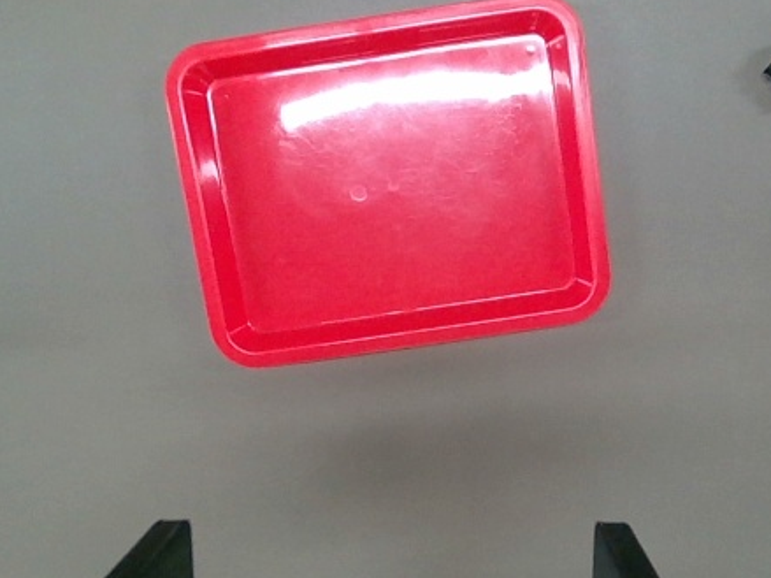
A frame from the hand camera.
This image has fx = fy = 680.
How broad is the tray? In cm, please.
~33.6 cm
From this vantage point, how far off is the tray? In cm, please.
~58.0 cm
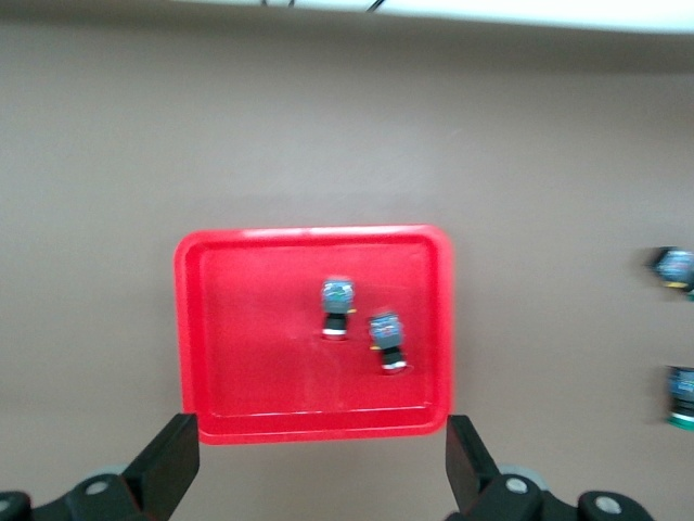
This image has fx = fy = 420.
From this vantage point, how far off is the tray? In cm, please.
~55.1 cm
